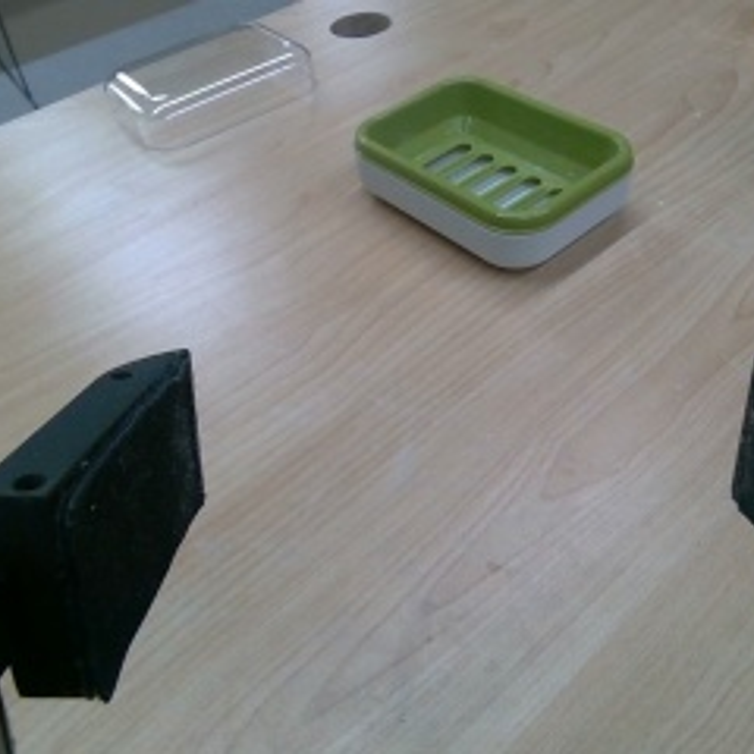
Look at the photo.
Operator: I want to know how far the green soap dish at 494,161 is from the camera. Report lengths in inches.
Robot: 14.9 in
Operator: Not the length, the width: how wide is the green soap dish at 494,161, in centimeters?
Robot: 13.7 cm
